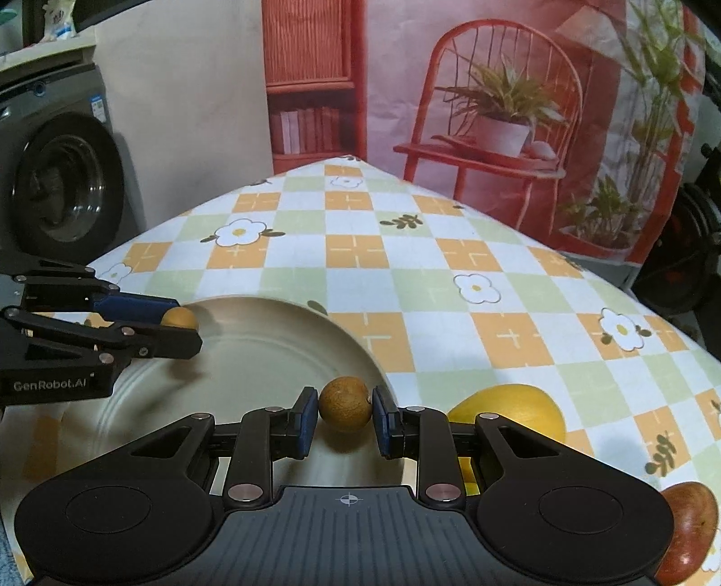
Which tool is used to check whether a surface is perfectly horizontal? A spirit level
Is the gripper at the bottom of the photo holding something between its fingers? Yes, it is holding a small round brown object.
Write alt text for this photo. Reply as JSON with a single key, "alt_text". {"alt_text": "A black gripper holds a small round brown object over a pale plate on a checkered tablecloth, with a second gripper at the left."}
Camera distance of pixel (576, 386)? Roughly 19.8 cm from the viewpoint.
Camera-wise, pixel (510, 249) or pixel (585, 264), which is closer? Pixel (510, 249) is the nearer one.
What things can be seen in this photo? In view are two black grippers, two small round brown objects, a pale plate, a yellow fruit-like object, a reddish-brown object, a checkered tablecloth, a front-loading washing machine and a backdrop showing a red chair, plants and a bookcase.
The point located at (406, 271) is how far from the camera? The depth is 28.8 cm.
